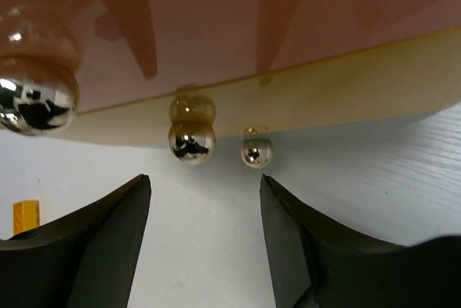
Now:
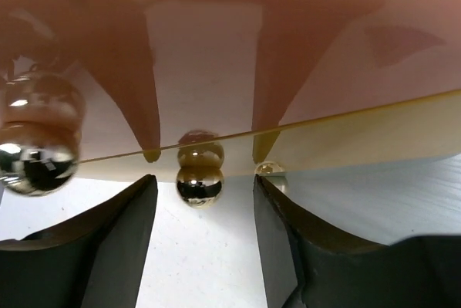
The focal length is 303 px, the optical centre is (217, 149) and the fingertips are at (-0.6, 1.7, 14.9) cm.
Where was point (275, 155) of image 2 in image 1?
[263, 112]
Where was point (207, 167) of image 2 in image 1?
[199, 123]
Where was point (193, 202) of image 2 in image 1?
[185, 157]
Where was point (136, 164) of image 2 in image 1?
[127, 121]
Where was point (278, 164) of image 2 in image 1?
[264, 126]
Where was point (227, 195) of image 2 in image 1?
[214, 159]
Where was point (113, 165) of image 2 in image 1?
[104, 121]
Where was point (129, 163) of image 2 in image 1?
[119, 119]
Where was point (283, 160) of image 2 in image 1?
[269, 120]
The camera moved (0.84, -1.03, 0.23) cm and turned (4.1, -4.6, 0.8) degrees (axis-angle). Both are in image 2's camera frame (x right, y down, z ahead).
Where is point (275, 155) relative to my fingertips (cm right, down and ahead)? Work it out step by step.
Match in image 1: (263, 112)
Lens distortion: small
With the camera's turn undone = (263, 112) rotated by (-4.1, 4.6, -0.8) degrees = (288, 133)
Parallax in y = 133 - 155 = -22 px
Pixels from centre = 133 - 149 = -16 px
Depth = (focal length * move down - pixels from centre * move ahead) / parallax = (303 * (-1.03) - (-16) * 0.23) / (-22) = (-312.09 - (-3.68)) / (-22) = -308.41 / (-22) = 14.0 cm
Right of the camera = (x - centre x) * depth / focal length = (275 - 217) * 14.0 / 303 = 2.7 cm
Down from the camera = (y - centre y) * depth / focal length = (155 - 149) * 14.0 / 303 = 0.3 cm
From the fingertips = (right, down, depth) - fingertips = (2.7, 0.3, 14.0) - (-0.6, 1.7, 14.9) = (3.3, -1.4, -0.9) cm
Between the fingers? maybe
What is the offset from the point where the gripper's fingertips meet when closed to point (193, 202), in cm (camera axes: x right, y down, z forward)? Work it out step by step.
Match in image 1: (185, 157)
Lens distortion: small
With the camera's turn undone = (185, 157) rotated by (-4.1, 4.6, -0.8) degrees = (210, 179)
Parallax in y = 179 - 202 = -23 px
Pixels from centre = 179 - 149 = 30 px
Depth = (focal length * move down - pixels from centre * move ahead) / parallax = (303 * (-1.03) - 30 * 0.23) / (-23) = (-312.09 - 6.9) / (-23) = -318.99 / (-23) = 13.9 cm
Right of the camera = (x - centre x) * depth / focal length = (193 - 217) * 13.9 / 303 = -1.1 cm
Down from the camera = (y - centre y) * depth / focal length = (202 - 149) * 13.9 / 303 = 2.4 cm
From the fingertips = (right, down, depth) - fingertips = (-1.1, 2.4, 13.9) - (-0.6, 1.7, 14.9) = (-0.5, 0.7, -1.0) cm
Between the fingers? yes
